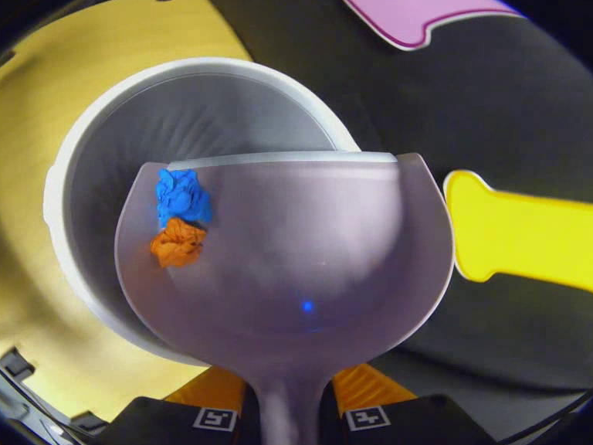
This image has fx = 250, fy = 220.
Can you tell how far the point at column 309, row 308 is from the camera?
14.2 centimeters.
Tell me if the point at column 350, row 296 is nearer to the camera than 8.7 centimeters. Answer yes or no.
No.
Is it the case that the point at column 300, row 398 lies farther from the camera than the point at column 419, row 248? Answer yes or no.
No.
Between the point at column 411, row 173 and the point at column 419, row 248, what's the distance?
5.9 centimeters.
I'd like the distance from the camera to the point at column 411, row 173.
15.6 centimeters.
How far is the point at column 354, row 289 from me, looking through this camera?
14.6 centimeters.
Camera-to-point at column 340, row 257 range?
15.4 centimeters.
